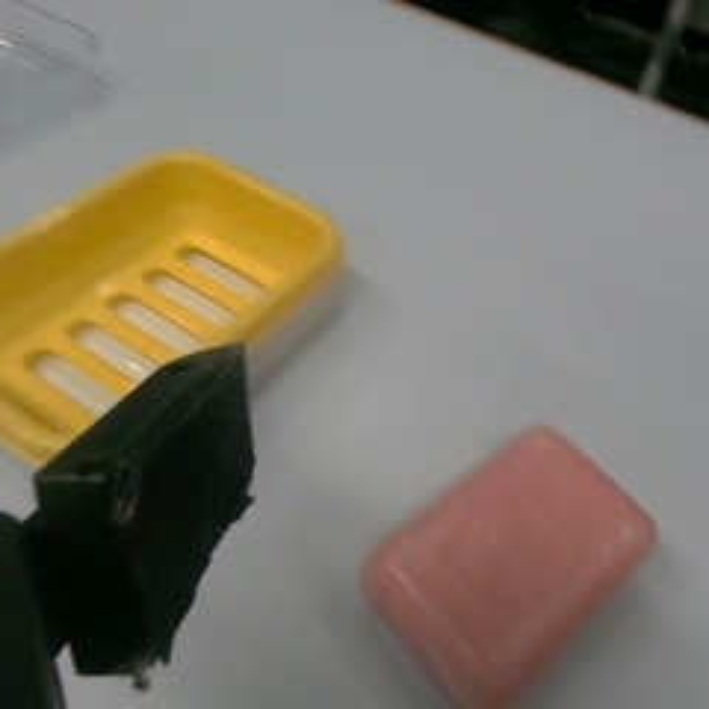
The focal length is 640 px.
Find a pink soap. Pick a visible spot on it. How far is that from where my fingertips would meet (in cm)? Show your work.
Where the fingertips would meet: pixel (486, 403), depth ≈ 11.2 cm
Pink soap: pixel (509, 562), depth ≈ 17.3 cm
Forward = object depth - fingertip depth = 17.3 - 11.2 = 6.1 cm
Right of the fingertips ≈ 1.1 cm
Down from the fingertips ≈ 4.8 cm
Straight-line distance = sqrt(forward^2 + right^2 + down^2) = sqrt(6.1^2 + 1.1^2 + 4.8^2) = 7.8 cm
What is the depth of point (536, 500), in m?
0.186
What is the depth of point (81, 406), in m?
0.208
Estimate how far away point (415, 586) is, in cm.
16.7
